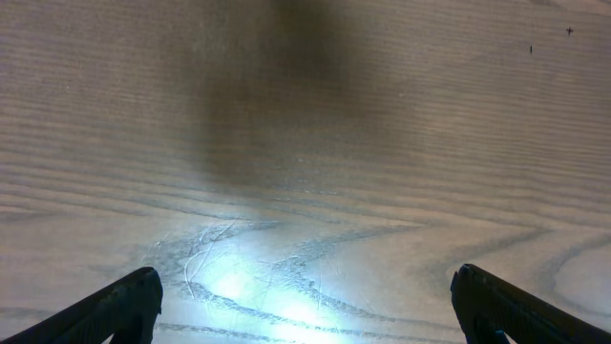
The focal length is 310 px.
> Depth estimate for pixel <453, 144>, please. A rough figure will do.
About 240 millimetres.
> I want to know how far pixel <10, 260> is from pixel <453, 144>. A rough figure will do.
About 321 millimetres.
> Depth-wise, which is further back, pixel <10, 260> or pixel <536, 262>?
Pixel <536, 262>.
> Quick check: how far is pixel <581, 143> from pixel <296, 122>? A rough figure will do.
About 238 millimetres.
